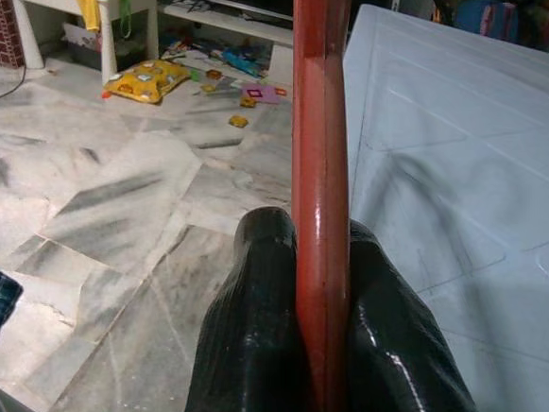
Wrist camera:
[request] Is the camera closer to the spot at (216, 207) than to the spot at (431, 94)?
[reply] nope
[request] Are the camera and the spot at (307, 240) more than 0.03 metres apart?
[reply] yep
[request] If I drew a straight line from the spot at (468, 153) to the spot at (307, 240), how long would it be? (Unit: meters) Number only.
[reply] 0.294
[request] Which sits in front relative to the camera, the spot at (158, 364) or the spot at (86, 157)?
[reply] spot at (158, 364)
[request] How long would a straight line from the spot at (216, 207) to the spot at (137, 207) be? (Unit: meters) Number only.
[reply] 0.242
[request] Tell me the distance between the camera and the spot at (468, 153). (Unit: meters) Number only.
[reply] 0.311
[request] i need the depth for the spot at (137, 207)
(Unit: meters) Number only.
[reply] 1.182
